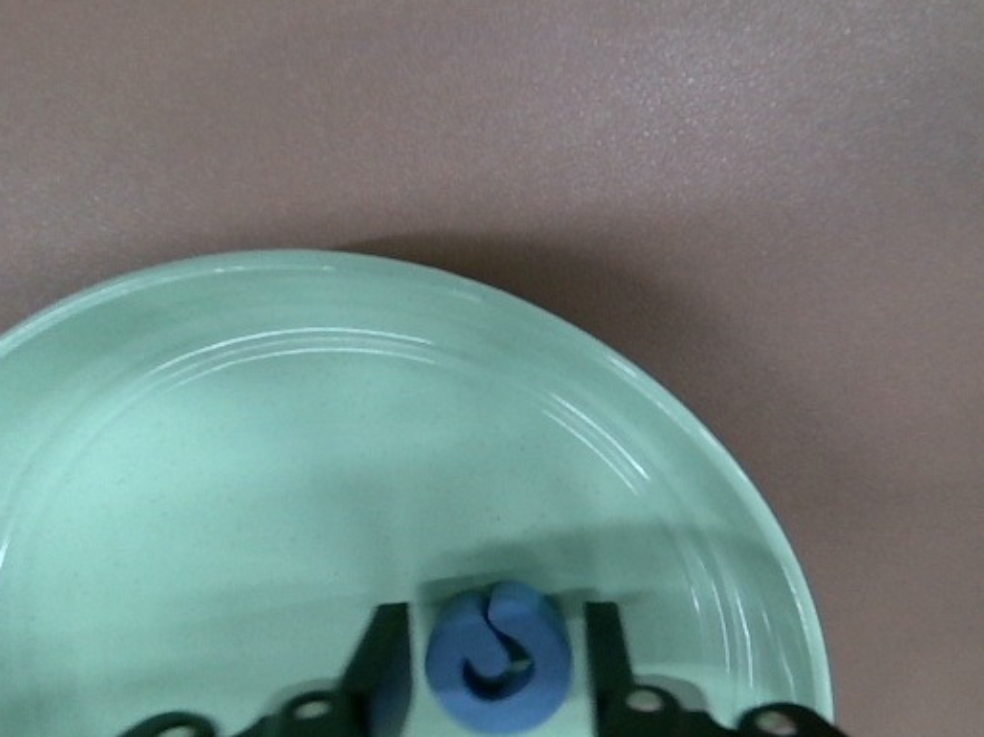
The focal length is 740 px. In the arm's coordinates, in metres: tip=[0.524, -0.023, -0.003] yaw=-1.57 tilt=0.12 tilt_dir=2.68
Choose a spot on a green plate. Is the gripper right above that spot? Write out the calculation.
Green plate: at (223, 454)
Going straight down, the gripper lands at: (495, 642)
Error right in the image ≈ -0.057 m
Error up in the image ≈ 0.044 m
Image right, in the arm's axes = (cos(yaw), sin(yaw)) = (cos(-1.57), sin(-1.57)) = (0.001, -1.000)
Image up, in the arm's axes = (-sin(yaw), cos(yaw)) = (1.000, 0.001)
Move = error right × image right + error up × image up = -0.057 × (0.001, -1.000) + 0.044 × (1.000, 0.001) = (0.044, 0.057) m
Goal = tip + move = (0.524, -0.023) + (0.044, 0.057) = (0.568, 0.034) m
Distance to move = √(0.044² + 0.057²) = 0.072 m
Lined up (within 0.02 m)? 0.072 ≥ 0.02, so no
